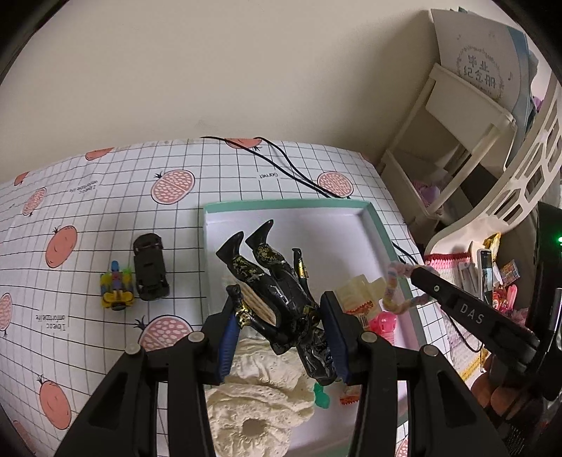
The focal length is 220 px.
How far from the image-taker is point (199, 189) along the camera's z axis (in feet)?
0.916

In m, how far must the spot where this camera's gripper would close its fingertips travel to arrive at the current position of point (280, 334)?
0.028

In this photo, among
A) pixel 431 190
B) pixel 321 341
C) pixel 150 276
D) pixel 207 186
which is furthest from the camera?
pixel 431 190

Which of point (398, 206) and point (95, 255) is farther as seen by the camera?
point (398, 206)

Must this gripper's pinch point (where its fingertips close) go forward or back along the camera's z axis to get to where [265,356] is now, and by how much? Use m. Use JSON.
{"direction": "forward", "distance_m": 0.024}

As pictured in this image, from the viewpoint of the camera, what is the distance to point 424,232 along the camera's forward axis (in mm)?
386

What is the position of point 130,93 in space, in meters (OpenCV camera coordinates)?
(-0.264, -0.262, 0.244)

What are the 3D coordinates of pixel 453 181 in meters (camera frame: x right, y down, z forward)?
(0.315, -0.109, 0.287)

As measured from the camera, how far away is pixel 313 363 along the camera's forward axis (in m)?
0.101

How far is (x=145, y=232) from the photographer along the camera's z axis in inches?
8.97

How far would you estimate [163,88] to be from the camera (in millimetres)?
262

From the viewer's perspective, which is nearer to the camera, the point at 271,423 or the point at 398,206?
the point at 271,423

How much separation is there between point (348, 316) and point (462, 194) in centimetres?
70.5

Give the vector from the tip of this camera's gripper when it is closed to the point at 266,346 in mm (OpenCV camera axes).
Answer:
(-11, 52, 33)

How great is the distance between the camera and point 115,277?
15.9cm

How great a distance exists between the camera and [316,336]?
0.107 metres

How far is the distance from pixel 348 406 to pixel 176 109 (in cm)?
50.8

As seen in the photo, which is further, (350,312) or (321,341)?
(350,312)

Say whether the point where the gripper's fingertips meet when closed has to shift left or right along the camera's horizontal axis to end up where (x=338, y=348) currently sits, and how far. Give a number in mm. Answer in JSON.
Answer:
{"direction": "right", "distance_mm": 24}

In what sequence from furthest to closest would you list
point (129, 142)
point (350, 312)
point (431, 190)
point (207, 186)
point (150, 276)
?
point (431, 190), point (129, 142), point (207, 186), point (350, 312), point (150, 276)

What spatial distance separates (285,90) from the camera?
324 millimetres

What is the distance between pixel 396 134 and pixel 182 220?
508 mm

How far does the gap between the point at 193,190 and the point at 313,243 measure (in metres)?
0.179

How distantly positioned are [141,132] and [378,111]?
1.621 feet

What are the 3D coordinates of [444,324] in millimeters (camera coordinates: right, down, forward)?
(259, 131, 249)

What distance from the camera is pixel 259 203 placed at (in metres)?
0.252

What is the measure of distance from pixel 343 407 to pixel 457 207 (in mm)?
662
